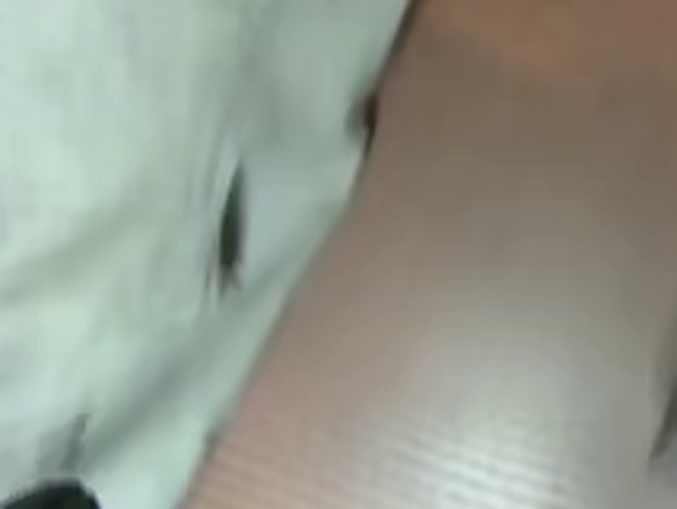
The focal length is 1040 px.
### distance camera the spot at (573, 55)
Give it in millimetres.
About 312 millimetres from the camera.

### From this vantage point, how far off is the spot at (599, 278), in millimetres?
319 millimetres or so.

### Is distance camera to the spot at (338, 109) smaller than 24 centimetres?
no

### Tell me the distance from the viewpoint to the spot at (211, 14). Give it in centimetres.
Approximately 31.0 centimetres.

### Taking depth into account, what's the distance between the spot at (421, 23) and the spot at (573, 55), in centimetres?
Around 5.0 centimetres, point to point.

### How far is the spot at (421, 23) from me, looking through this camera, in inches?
Looks like 12.8 inches.

